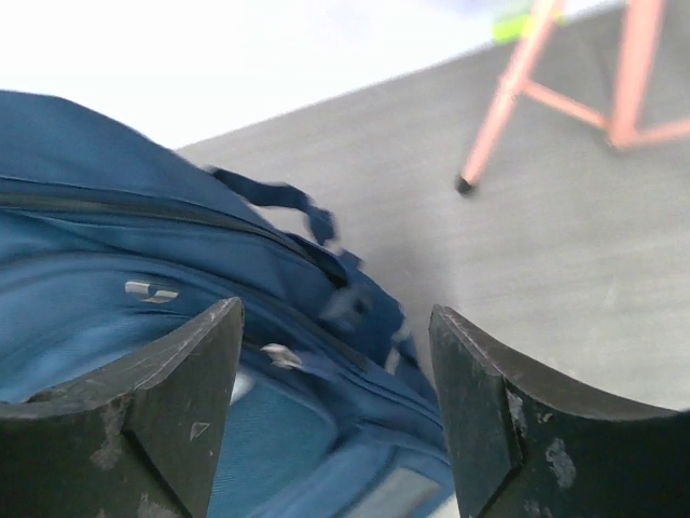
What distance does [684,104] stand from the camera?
0.441m

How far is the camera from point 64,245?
6.89 inches

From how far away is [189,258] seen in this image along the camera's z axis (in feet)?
0.641

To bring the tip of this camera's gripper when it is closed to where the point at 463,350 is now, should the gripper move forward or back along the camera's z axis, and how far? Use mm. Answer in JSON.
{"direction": "back", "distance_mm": 41}

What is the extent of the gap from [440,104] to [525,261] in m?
0.219

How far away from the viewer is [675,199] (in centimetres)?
41.8

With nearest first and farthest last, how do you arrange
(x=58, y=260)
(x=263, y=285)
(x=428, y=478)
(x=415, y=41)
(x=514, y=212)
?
1. (x=58, y=260)
2. (x=263, y=285)
3. (x=428, y=478)
4. (x=514, y=212)
5. (x=415, y=41)

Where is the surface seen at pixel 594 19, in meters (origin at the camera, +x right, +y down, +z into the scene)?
(0.273, -0.261, 0.506)

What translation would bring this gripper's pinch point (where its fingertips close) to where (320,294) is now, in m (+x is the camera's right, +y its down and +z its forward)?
(-0.009, 0.002, 0.108)

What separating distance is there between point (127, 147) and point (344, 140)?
16.47 inches

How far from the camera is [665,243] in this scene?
1.346ft

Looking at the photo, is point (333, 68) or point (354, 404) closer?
point (354, 404)

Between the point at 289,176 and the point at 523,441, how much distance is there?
1.848 ft

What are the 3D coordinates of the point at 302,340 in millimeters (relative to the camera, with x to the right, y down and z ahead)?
(-21, 40, 227)

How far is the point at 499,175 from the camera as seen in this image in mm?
493

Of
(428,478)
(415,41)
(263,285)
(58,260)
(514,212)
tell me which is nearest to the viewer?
(58,260)

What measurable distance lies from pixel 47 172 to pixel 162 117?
573 millimetres

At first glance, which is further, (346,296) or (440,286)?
(440,286)

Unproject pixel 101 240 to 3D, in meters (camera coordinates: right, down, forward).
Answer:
(-0.094, -0.007, 0.179)

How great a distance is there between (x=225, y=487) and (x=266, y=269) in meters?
0.113

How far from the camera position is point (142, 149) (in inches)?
7.98

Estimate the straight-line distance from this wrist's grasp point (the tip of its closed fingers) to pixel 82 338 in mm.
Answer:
98

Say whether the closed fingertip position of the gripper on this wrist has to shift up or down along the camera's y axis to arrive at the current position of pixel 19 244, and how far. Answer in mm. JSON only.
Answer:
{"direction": "up", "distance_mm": 23}

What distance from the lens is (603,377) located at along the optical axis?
397 mm

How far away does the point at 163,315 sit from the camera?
180 millimetres

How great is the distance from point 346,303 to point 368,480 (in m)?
0.114
